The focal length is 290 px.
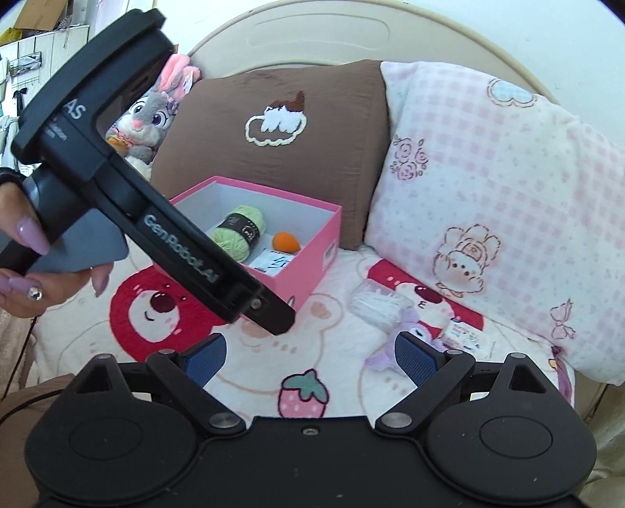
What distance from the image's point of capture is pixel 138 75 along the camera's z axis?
89 mm

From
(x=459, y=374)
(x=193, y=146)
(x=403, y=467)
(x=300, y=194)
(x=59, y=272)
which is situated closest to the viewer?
(x=403, y=467)

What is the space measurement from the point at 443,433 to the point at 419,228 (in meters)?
0.456

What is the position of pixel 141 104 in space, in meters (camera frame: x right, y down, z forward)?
(-0.508, -0.502, 0.669)

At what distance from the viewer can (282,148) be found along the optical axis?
1.717ft

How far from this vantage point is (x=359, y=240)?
56.8 cm

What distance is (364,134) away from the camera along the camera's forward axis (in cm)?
46.2

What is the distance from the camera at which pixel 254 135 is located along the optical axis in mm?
552

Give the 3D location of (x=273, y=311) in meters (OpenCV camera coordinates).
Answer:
(-0.019, 0.022, 0.156)

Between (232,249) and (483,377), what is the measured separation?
1.480 ft

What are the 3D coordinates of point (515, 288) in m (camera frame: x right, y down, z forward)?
(0.337, 0.030, 0.391)

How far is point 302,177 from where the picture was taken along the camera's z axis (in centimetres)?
52.1

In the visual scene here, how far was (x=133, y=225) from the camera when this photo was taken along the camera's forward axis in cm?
9.3

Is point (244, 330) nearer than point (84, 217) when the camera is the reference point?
No

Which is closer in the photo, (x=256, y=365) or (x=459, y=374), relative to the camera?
(x=459, y=374)

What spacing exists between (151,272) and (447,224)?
0.533 m

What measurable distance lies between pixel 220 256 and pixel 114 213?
0.046 m

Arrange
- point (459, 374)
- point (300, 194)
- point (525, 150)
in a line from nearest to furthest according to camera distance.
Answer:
point (459, 374) < point (525, 150) < point (300, 194)

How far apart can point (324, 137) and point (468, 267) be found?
1.100ft

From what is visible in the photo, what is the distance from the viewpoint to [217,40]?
65.1cm

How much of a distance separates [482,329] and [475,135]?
0.310m

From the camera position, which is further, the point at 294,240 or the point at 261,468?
the point at 294,240

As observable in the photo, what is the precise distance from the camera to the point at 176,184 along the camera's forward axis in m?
0.680
